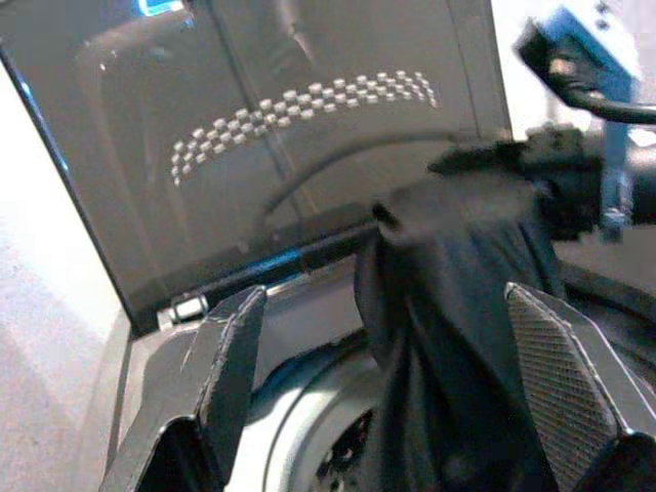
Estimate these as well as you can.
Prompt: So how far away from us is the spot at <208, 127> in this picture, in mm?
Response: 382 millimetres

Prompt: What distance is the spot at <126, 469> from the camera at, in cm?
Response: 6.2 centimetres

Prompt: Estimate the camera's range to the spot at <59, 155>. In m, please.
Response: 0.350 metres

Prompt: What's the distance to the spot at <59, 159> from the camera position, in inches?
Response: 13.8 inches

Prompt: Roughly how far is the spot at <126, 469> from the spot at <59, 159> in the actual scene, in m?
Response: 0.366 metres

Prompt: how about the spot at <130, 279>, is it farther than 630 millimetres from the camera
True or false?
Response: False

